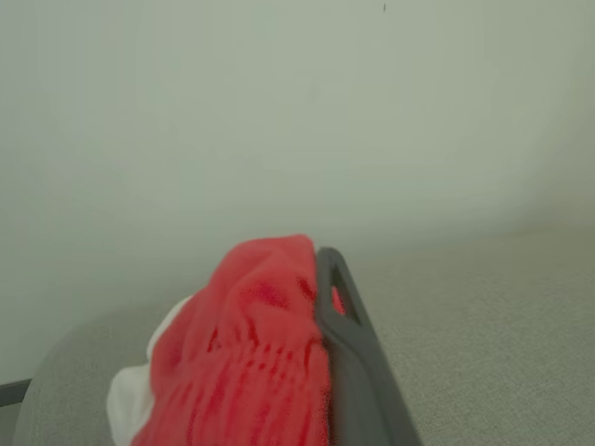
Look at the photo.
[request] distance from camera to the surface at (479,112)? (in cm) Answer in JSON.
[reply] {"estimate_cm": 59.2}
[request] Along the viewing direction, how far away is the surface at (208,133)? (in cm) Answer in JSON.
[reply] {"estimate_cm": 52.9}
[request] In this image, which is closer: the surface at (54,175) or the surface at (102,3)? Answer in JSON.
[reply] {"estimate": "surface at (102,3)"}
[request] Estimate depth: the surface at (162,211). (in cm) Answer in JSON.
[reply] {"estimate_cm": 56.6}
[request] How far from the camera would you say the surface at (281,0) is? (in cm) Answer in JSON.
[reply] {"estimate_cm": 47.2}
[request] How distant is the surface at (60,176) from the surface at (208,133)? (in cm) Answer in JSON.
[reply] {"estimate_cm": 17.9}
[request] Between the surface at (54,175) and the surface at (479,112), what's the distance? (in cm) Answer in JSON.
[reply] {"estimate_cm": 53.8}
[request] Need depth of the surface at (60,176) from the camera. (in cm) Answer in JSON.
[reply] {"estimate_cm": 50.4}
